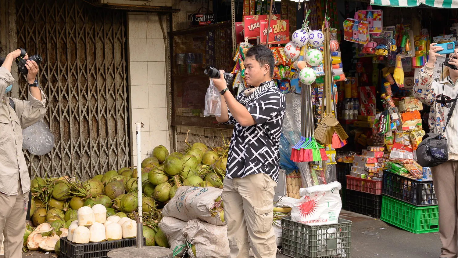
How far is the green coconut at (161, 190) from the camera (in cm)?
645.7
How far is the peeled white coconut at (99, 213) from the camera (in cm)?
555.1
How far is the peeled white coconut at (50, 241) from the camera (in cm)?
596.5
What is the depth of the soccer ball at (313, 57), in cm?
601.2
